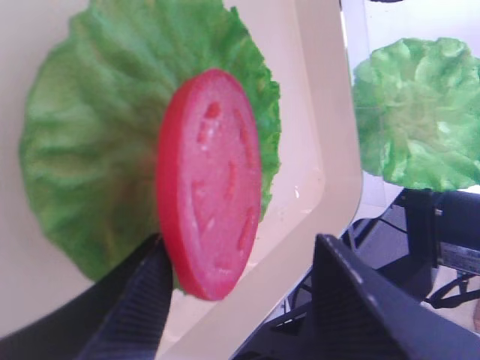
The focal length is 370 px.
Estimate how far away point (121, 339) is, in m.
0.07
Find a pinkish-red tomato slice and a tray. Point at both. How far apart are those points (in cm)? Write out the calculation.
Pinkish-red tomato slice: pixel (208, 165), depth ≈ 11.3 cm
Tray: pixel (297, 34), depth ≈ 22.1 cm
Gap in the image plane ≈ 9.0 cm
Depth gap = 22.1 - 11.3 = 10.8 cm
Total distance = sqrt(gap in the image plane^2 + depth gap^2) = sqrt(9.0^2 + 10.8^2) = 14.1 cm
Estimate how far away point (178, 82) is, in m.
0.14
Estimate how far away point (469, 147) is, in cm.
25.5
